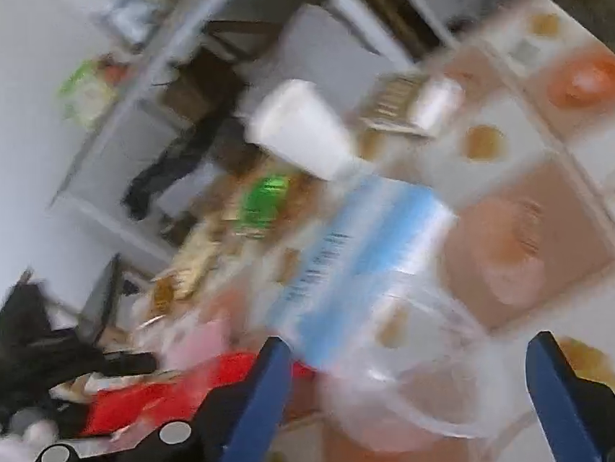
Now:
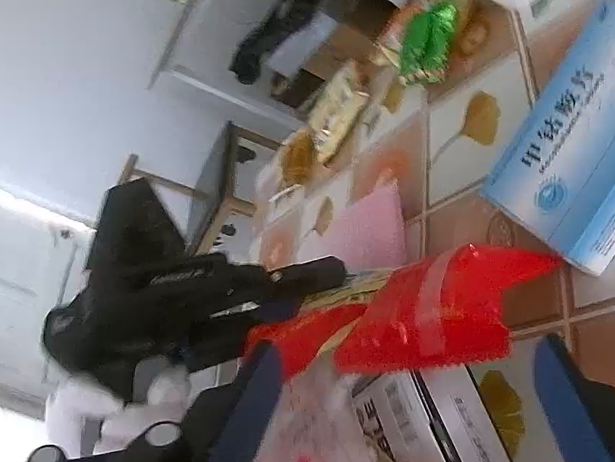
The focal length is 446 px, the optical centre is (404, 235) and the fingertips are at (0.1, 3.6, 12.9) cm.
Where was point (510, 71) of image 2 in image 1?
[313, 230]
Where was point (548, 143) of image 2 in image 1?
[309, 286]
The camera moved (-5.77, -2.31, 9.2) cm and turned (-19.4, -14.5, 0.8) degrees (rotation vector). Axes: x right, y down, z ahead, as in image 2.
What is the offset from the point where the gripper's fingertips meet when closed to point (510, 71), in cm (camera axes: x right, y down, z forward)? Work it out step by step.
Same point in image 1: (313, 230)
Lens distortion: too large to triangulate
Depth ≈ 29.0 cm
Right of the camera ≈ 7.4 cm
Down from the camera ≈ -11.4 cm
From the fingertips = (right, down, depth) − fingertips = (7.4, -11.4, 29.0) − (0.1, 3.6, 12.9) = (7.3, -15.0, 16.1) cm
Between the fingers? no
